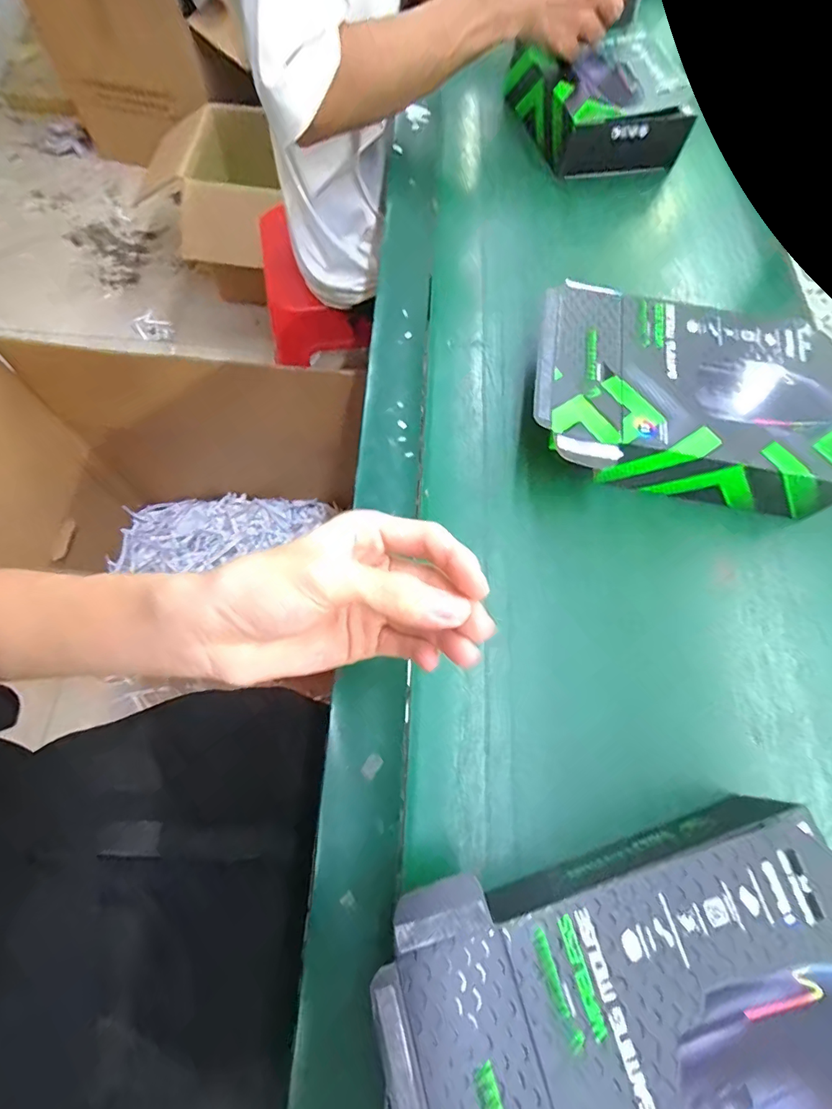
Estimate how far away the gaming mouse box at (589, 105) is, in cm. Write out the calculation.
Edges: (506, 104), (695, 104)
Real size ≈ 22.4 cm
Size in pixels = 695 - 506 = 189 px
Focal length ≈ 460 px
Depth = focal length × real size / size in pixels = 460 × 22.4 / 189 = 54.5 cm
